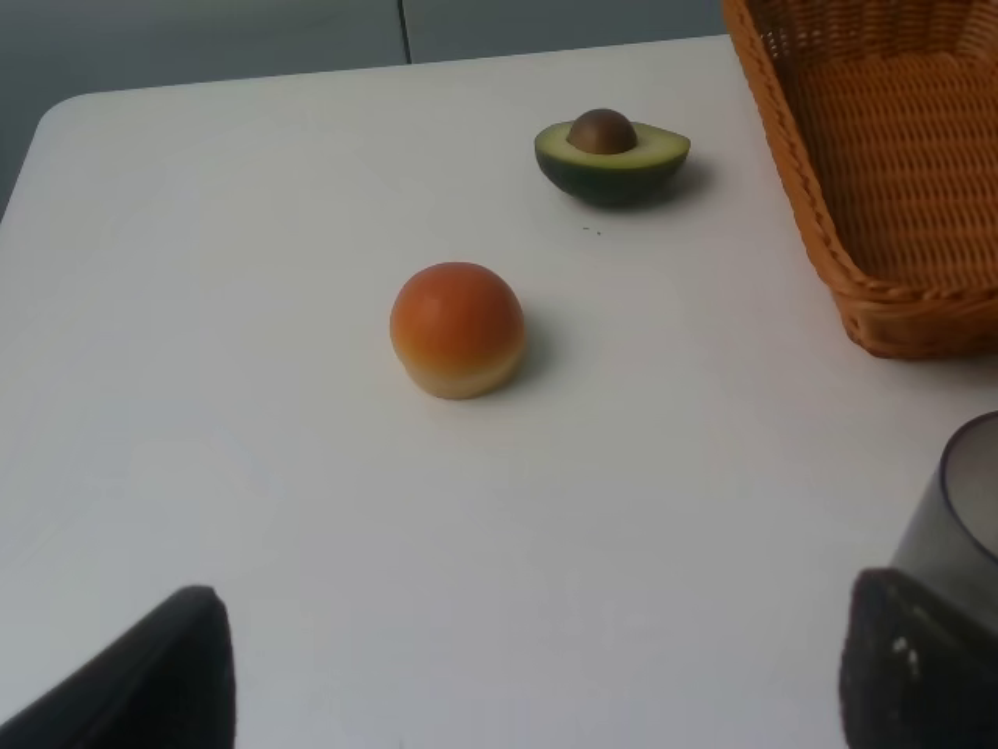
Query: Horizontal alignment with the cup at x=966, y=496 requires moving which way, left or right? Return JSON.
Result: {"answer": "right"}
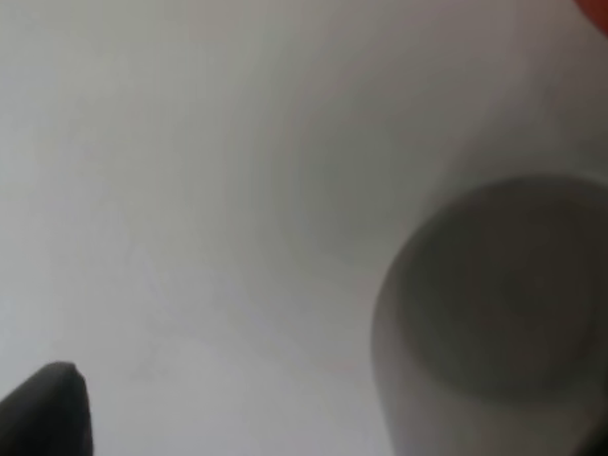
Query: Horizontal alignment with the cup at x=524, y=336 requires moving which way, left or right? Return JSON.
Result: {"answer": "right"}
